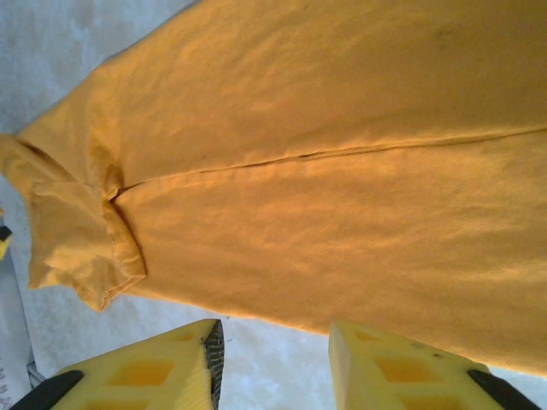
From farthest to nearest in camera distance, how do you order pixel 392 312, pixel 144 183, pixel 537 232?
1. pixel 144 183
2. pixel 392 312
3. pixel 537 232

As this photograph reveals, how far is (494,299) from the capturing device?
0.155 metres

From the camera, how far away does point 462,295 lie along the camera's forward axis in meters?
0.163

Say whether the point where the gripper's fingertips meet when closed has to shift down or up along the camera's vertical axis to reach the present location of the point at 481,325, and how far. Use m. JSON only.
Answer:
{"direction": "down", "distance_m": 0.021}

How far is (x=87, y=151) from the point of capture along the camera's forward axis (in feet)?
1.008

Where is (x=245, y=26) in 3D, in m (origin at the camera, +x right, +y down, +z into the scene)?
(-0.017, -0.111, 0.204)

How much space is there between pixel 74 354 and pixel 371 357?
536mm

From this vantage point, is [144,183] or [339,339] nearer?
[339,339]

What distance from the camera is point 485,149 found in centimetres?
14.6

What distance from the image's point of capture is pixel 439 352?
0.070m

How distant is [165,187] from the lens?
0.277 metres

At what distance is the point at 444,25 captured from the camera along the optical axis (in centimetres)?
14.6

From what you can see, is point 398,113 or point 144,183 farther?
point 144,183

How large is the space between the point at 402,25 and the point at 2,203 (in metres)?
0.627

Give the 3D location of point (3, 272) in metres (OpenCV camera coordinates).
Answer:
(-0.472, 0.112, 0.582)

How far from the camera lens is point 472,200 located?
0.153 metres

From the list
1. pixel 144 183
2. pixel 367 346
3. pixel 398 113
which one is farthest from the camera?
pixel 144 183

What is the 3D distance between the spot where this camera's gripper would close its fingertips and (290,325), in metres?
0.143

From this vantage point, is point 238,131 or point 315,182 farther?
point 238,131

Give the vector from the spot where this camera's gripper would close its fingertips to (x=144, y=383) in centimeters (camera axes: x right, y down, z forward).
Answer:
(-2.5, -0.3, -3.1)

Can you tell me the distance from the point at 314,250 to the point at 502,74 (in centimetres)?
12.7

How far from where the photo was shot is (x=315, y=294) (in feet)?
0.695

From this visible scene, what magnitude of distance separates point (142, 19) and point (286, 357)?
277mm

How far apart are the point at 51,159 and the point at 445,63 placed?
0.400 metres

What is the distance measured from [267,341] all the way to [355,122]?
6.53 inches

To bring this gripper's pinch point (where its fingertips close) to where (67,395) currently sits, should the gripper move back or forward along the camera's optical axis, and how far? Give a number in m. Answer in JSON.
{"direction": "back", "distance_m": 0.037}

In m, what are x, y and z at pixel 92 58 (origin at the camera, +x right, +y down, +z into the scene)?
(-0.167, -0.139, 0.307)
